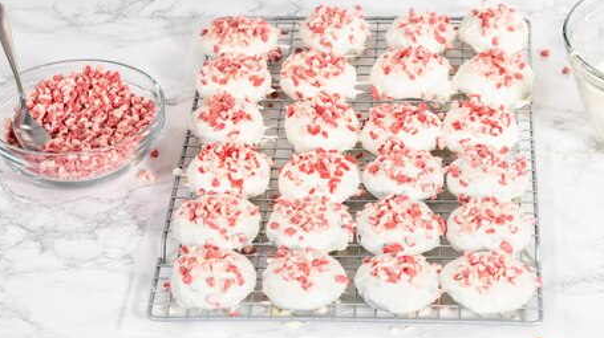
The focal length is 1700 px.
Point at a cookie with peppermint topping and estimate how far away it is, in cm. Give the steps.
Position in the image: (489, 281)
Edges: (440, 279), (539, 285)
Apparent size = sqrt((539 - 440)^2 + (285 - 279)^2) = 99 px
Actual size: about 6.4 cm
Depth = focal length * actual size / apparent size = 1700 * 6.4 / 99 = 109.9 cm
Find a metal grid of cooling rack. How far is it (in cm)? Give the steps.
Position in the image: (355, 251)
Edges: (161, 245), (535, 184)
Apparent size = sqrt((535 - 161)^2 + (245 - 184)^2) = 379 px
Actual size: about 25.7 cm
Depth = focal length * actual size / apparent size = 1700 * 25.7 / 379 = 115.3 cm
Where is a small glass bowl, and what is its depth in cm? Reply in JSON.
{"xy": [71, 161], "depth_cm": 119.7}
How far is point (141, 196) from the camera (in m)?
1.221
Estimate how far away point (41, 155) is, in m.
1.186
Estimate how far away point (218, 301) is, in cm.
109.8
